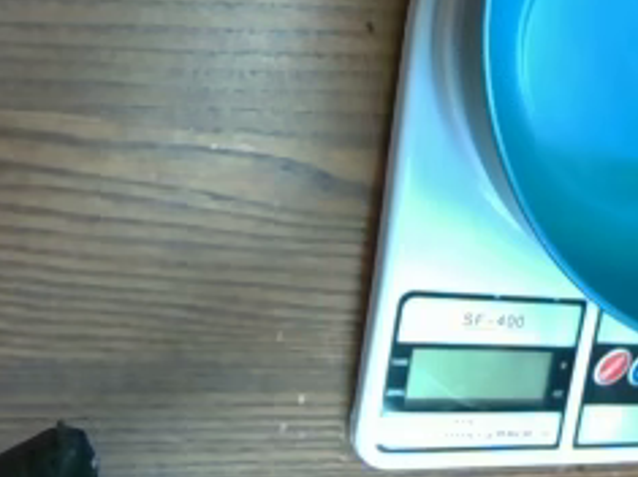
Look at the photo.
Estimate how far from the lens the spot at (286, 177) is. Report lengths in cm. 29.6
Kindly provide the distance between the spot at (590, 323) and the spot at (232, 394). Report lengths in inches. 4.8
